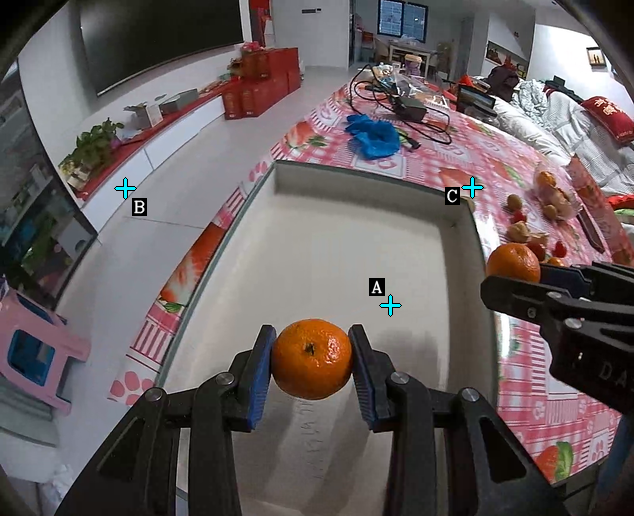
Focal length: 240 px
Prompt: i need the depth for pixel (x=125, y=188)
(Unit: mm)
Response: 1063 mm

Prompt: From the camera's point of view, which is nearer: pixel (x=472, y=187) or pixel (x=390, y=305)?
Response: pixel (x=390, y=305)

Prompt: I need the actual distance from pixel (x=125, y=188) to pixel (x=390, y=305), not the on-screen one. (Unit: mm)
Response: 1533 mm

